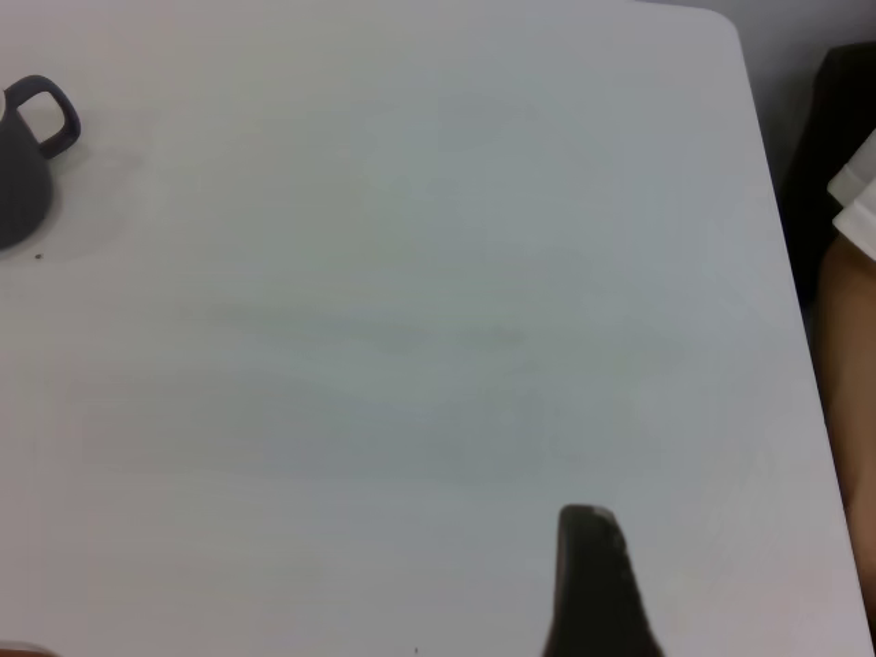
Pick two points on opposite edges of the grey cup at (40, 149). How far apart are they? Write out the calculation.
Actual size ≈ 9.6 cm
Opposite edges: (40, 75), (40, 225)
Size in pixels = 225 − 75 = 150 px
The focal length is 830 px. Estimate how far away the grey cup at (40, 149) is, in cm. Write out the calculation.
Distance from the camera = focal length × actual size / size in pixels = 830 × 9.6 / 150 = 53.1 cm
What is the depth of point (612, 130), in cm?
64.2
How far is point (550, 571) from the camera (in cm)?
46.4
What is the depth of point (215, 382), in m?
0.51
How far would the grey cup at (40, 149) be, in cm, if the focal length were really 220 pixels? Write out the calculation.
Distance from the camera = focal length × actual size / size in pixels = 220 × 9.6 / 150 = 14.1 cm
